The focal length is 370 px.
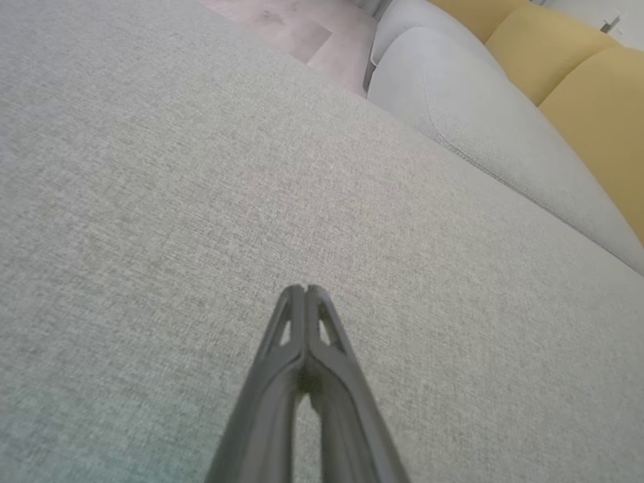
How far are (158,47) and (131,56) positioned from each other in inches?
1.15

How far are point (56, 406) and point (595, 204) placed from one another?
84.7 centimetres

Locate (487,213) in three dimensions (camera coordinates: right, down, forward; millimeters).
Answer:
(131, -22, 304)

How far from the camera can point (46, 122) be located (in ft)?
0.497

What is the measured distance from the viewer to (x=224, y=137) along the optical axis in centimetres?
20.2

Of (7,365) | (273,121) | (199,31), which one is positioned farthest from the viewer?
(199,31)

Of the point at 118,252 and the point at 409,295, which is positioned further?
the point at 409,295

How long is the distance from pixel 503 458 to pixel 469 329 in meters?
0.061

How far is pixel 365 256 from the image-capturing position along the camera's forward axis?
19.0 centimetres

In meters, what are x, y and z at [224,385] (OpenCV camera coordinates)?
(-0.032, 0.047, 0.117)

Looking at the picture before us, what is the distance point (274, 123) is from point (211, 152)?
0.064 meters

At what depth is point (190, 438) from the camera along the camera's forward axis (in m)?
0.103

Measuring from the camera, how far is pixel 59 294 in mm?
111

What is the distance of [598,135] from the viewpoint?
1.124m

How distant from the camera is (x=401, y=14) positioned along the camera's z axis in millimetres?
1735

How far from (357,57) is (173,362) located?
2.195 meters

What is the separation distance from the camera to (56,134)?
0.149 m

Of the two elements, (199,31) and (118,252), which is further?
(199,31)

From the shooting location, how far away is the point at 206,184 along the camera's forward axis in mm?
171

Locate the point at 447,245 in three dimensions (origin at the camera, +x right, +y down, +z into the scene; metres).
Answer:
(0.077, 0.003, 0.236)

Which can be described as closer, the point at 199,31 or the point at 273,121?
the point at 273,121

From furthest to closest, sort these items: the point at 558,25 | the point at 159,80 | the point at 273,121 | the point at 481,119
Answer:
the point at 558,25
the point at 481,119
the point at 273,121
the point at 159,80

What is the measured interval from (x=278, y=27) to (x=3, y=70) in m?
1.782
